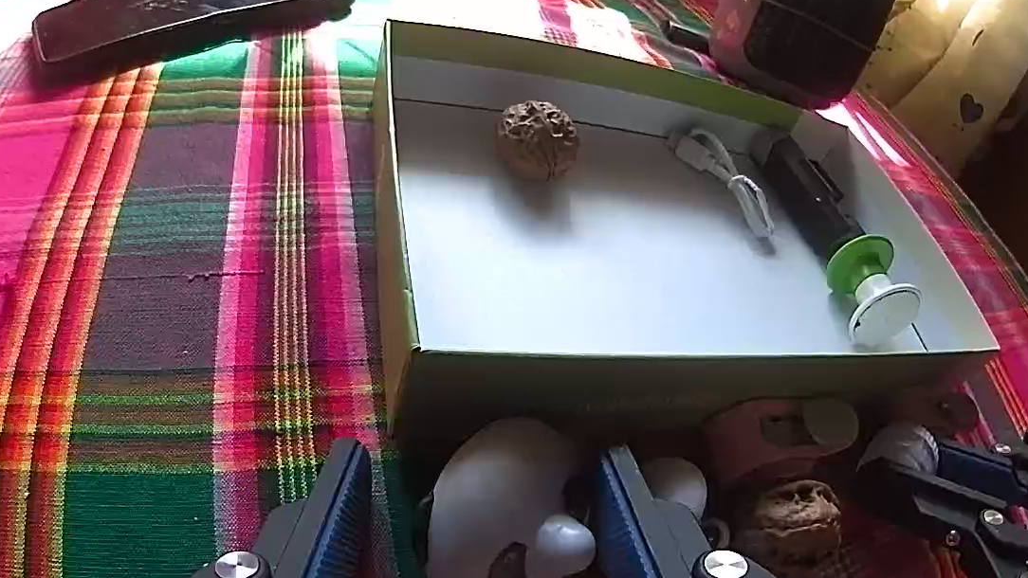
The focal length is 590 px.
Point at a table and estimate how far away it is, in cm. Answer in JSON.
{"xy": [3, 277], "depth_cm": 13.0}
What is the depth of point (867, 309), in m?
0.181
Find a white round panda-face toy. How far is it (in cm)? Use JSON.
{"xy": [507, 532], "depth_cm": 10.2}
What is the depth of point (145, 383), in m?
0.126
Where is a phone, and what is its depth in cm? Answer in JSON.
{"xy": [192, 3], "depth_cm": 22.5}
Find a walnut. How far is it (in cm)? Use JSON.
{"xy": [538, 137], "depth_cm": 18.9}
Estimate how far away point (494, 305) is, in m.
0.164
